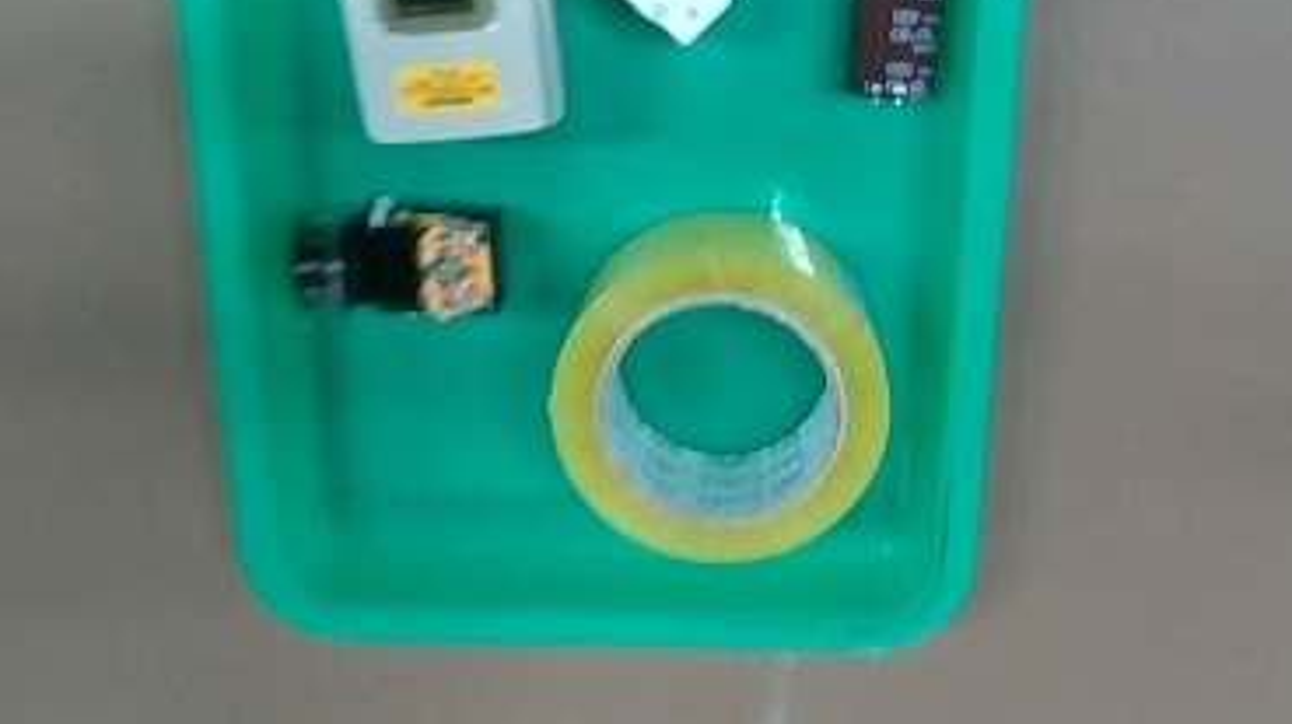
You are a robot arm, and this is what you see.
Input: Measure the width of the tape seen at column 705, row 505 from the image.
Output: 11 cm.
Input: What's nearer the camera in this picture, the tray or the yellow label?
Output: The yellow label.
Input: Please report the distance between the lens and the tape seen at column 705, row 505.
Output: 47 cm.
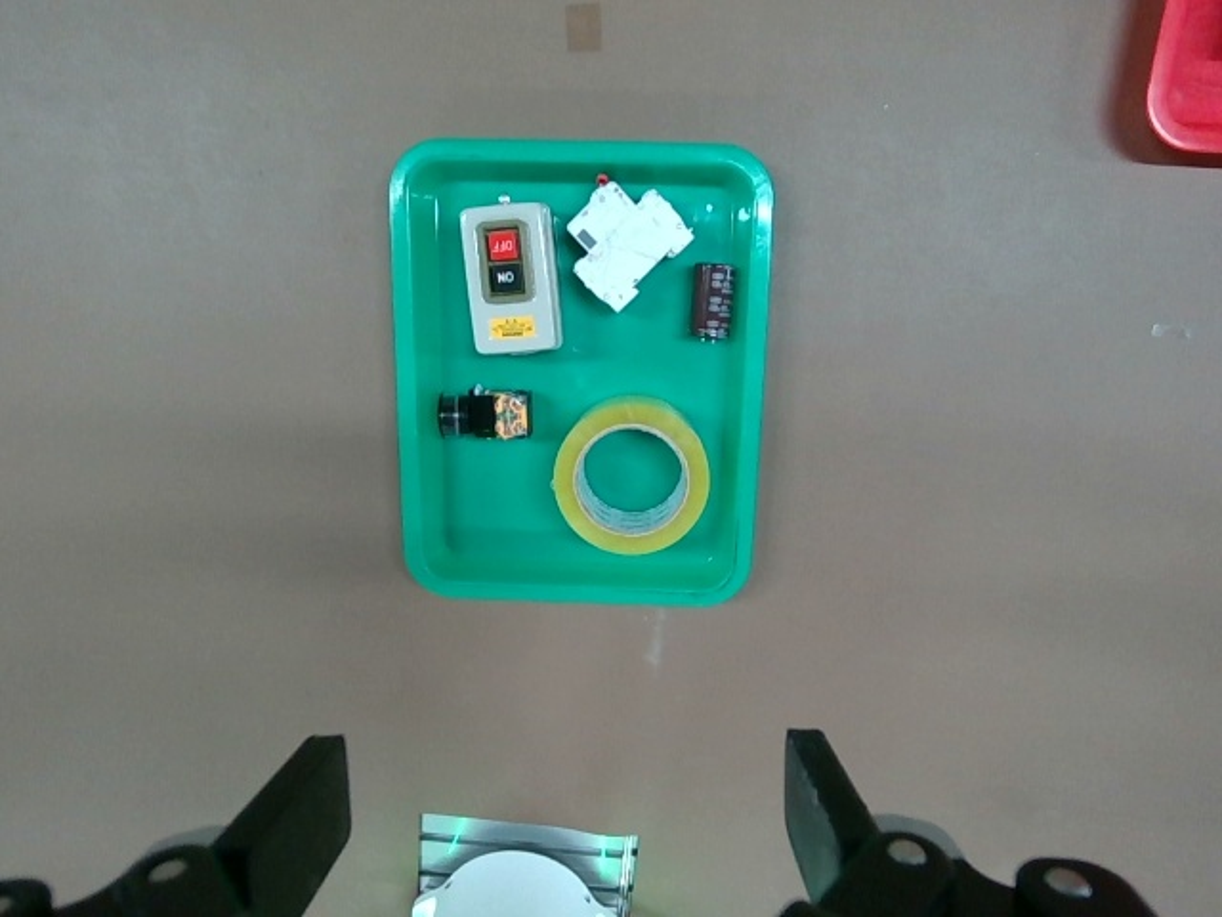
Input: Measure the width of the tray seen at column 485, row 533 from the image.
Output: 26 cm.
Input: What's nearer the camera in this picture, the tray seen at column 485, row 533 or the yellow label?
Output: The yellow label.
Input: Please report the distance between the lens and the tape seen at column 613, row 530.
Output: 54 cm.
